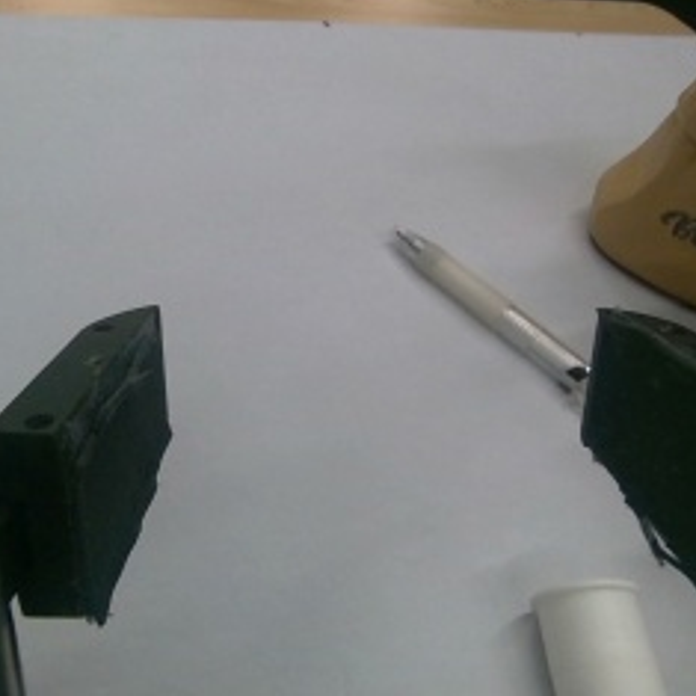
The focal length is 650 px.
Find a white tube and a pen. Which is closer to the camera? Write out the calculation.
White tube: at (599, 658), depth ~ 14.4 cm
Pen: at (466, 288), depth ~ 23.9 cm
Compare the depths: 14.4 < 23.9
Closer to the camera: white tube
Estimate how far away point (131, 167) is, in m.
0.25
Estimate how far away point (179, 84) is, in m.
0.30
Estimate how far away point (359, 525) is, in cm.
17.6
